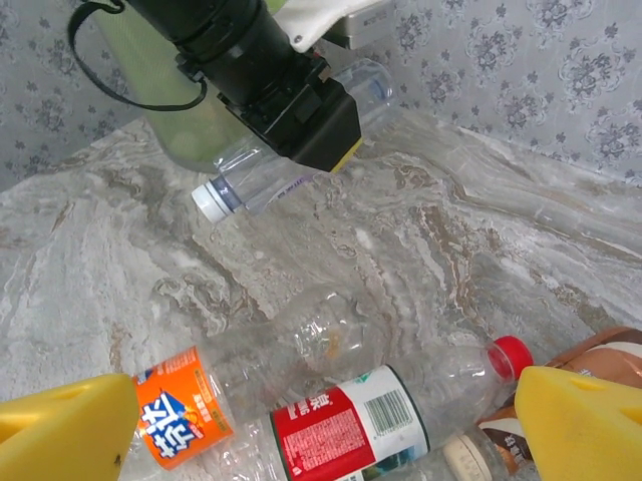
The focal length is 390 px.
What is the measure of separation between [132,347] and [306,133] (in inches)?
9.96

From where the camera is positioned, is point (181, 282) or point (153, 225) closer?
point (181, 282)

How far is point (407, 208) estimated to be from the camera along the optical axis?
453 mm

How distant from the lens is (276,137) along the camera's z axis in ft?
0.820

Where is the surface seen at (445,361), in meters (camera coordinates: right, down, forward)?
(0.102, 0.099, 0.321)

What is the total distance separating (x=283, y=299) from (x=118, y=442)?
29.6cm

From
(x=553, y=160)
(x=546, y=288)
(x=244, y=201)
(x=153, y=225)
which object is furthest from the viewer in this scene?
(x=553, y=160)

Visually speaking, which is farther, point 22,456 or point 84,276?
point 84,276

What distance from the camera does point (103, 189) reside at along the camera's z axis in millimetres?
508

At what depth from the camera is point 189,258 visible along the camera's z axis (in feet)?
1.390

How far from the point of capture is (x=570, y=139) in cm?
49.4

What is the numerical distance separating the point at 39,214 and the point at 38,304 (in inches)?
5.74

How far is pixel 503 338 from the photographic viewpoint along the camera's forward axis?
0.298 meters

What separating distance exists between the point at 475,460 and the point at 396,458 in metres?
0.055

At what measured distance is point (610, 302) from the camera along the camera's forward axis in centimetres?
35.9

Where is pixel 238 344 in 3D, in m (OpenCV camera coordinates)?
(-0.064, 0.079, 0.298)

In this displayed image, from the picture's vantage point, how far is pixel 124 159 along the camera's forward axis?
21.58 inches

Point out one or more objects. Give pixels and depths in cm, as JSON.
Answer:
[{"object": "orange-labelled bottle", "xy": [176, 416], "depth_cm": 25.2}, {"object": "bin", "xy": [125, 55], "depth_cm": 41.9}]
